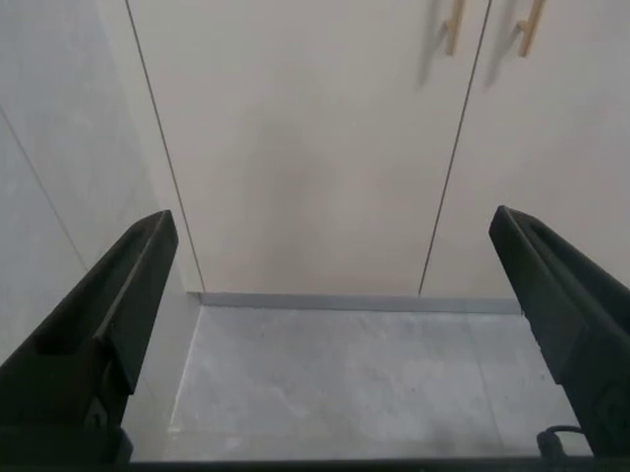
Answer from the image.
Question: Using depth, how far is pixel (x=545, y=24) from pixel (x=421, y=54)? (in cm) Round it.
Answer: 14 centimetres

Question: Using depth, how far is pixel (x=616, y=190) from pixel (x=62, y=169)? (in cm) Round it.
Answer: 74 centimetres

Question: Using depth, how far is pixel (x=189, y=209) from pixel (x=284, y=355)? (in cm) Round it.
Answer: 35 centimetres

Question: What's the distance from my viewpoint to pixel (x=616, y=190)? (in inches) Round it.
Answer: Pixel (x=616, y=190) sits about 25 inches away.

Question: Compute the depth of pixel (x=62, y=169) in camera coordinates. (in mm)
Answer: It's 420 millimetres away.

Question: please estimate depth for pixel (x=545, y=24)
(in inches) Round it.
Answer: About 19 inches.

